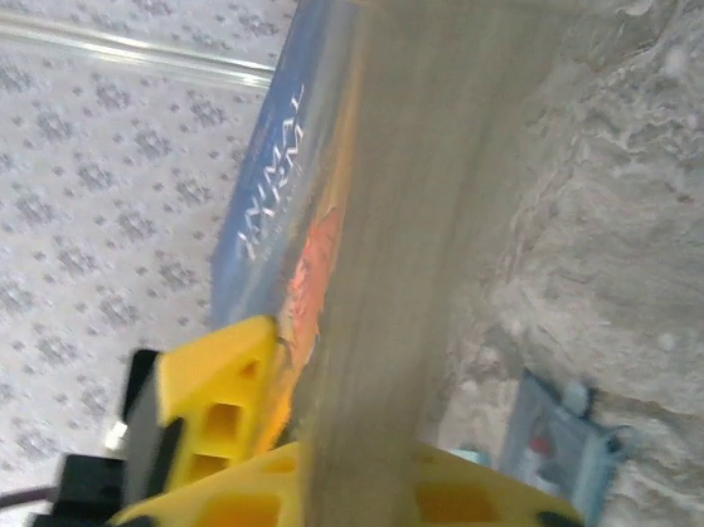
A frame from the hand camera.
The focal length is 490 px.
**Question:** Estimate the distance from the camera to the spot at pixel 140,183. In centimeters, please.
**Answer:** 64.6

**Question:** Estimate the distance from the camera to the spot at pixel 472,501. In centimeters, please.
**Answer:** 7.0

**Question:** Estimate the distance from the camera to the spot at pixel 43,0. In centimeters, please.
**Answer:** 60.2

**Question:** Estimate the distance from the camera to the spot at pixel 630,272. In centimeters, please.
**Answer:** 31.7

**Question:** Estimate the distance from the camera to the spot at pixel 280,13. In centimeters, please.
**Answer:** 58.3

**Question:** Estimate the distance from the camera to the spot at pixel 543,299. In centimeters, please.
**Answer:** 41.5

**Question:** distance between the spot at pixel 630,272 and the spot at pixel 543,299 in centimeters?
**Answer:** 10.3

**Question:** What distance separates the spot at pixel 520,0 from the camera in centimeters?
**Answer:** 48.2

